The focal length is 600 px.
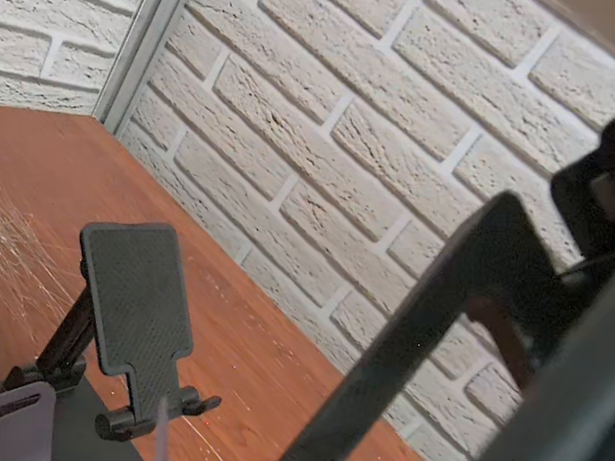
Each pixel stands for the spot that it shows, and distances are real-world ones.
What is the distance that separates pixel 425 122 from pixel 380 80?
59 mm

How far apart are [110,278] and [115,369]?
0.040 metres

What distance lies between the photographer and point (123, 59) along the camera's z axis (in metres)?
0.728

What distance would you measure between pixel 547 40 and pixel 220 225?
35.3cm

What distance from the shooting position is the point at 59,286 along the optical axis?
1.389 ft

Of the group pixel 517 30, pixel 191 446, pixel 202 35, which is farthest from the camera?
pixel 202 35

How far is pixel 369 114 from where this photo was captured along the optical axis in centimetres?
65.1

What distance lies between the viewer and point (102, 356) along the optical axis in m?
0.258

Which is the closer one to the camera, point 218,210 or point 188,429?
point 188,429

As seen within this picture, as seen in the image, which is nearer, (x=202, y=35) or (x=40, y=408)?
(x=40, y=408)

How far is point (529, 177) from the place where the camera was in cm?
59.7

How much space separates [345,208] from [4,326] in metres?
0.390

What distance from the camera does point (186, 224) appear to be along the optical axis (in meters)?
0.646

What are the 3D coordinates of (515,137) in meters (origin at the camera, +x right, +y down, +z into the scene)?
(0.174, -0.069, 0.601)

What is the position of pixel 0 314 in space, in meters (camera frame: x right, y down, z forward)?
(-0.202, 0.050, 0.361)

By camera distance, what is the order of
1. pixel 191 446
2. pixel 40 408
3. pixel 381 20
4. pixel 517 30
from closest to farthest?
pixel 40 408 → pixel 191 446 → pixel 517 30 → pixel 381 20

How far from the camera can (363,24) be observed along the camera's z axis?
65.1cm

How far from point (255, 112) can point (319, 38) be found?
0.095 metres

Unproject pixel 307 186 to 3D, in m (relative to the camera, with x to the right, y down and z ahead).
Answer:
(-0.008, -0.040, 0.679)

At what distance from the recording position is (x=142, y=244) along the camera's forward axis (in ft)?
0.958

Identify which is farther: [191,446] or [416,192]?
[416,192]

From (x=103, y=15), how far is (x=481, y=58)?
389 mm

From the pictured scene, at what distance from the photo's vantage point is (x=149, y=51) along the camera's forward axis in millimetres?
727
